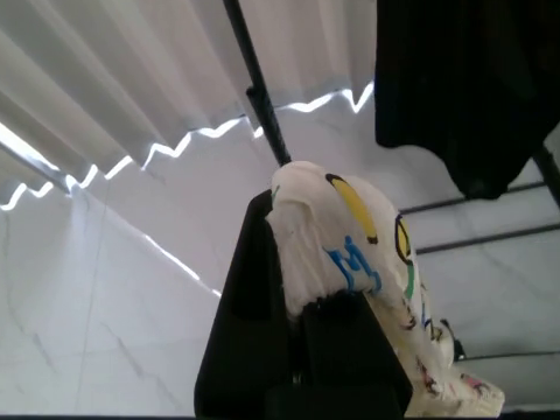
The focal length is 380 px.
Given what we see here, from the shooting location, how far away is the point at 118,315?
4.356 feet

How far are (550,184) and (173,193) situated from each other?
1287 mm

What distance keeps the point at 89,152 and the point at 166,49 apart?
0.617 metres

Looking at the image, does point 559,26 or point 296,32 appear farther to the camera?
point 296,32

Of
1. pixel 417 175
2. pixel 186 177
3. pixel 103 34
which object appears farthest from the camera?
pixel 186 177

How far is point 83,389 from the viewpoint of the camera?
1228 mm

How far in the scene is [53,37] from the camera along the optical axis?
1098mm

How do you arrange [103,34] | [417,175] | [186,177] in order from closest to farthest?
[103,34]
[417,175]
[186,177]

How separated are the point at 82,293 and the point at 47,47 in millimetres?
887

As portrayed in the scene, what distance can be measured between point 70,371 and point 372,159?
1.318 metres

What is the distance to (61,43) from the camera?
44.02 inches

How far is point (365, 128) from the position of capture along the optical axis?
57.59 inches

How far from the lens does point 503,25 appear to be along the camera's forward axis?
550 millimetres

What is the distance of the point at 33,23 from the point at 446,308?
57.56 inches

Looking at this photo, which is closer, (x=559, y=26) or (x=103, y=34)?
(x=559, y=26)

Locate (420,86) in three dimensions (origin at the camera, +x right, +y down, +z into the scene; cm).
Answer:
(26.8, -23.7, 75.2)

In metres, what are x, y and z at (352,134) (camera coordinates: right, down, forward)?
(0.273, -0.284, 1.465)

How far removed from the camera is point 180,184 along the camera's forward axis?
60.36 inches

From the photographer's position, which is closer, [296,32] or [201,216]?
[296,32]

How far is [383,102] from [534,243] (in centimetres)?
67.6

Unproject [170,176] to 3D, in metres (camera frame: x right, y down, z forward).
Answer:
(-0.460, -0.139, 1.562)

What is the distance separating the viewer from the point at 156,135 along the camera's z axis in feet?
5.059

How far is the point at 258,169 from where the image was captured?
1.485 meters
